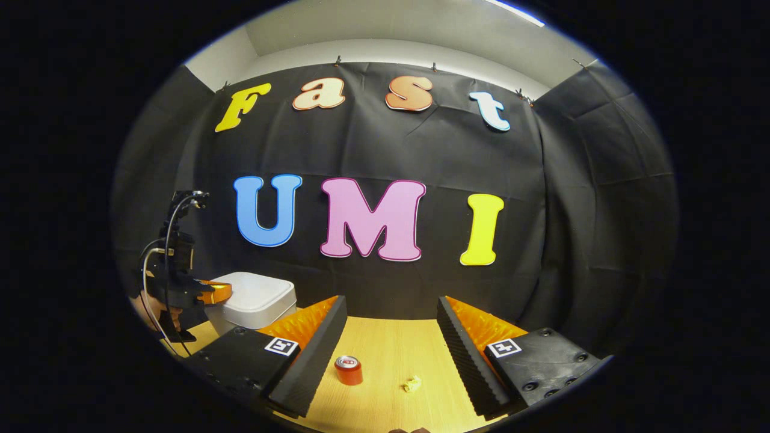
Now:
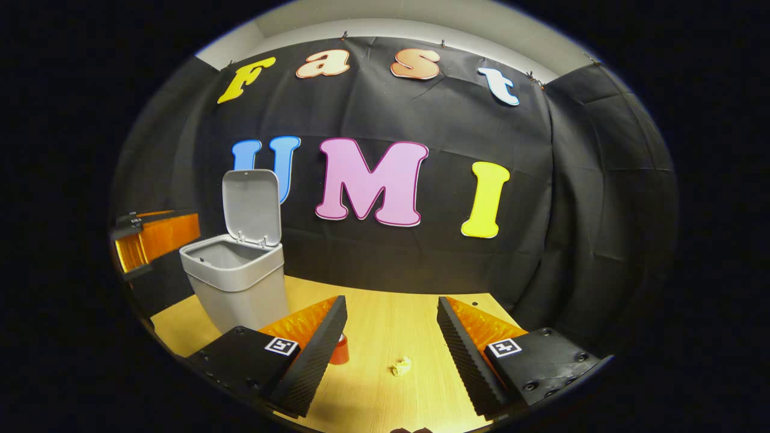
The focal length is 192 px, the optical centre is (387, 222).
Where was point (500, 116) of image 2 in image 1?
[492, 144]
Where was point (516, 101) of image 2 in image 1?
[507, 125]
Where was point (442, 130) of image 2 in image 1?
[438, 165]
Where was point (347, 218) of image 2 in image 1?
[351, 255]
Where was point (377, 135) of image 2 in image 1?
[376, 173]
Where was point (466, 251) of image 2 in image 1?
[466, 279]
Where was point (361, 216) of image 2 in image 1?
[364, 254]
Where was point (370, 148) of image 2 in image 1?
[370, 187]
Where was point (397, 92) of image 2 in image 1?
[393, 127]
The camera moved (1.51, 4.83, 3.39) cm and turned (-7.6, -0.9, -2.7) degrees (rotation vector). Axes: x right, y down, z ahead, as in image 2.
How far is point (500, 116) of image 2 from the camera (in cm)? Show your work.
In image 1: (492, 144)
Lens distortion: too large to triangulate
Depth ≈ 52.5 cm
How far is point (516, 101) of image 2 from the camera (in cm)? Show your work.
In image 1: (507, 125)
Lens distortion: too large to triangulate
Depth ≈ 51.3 cm
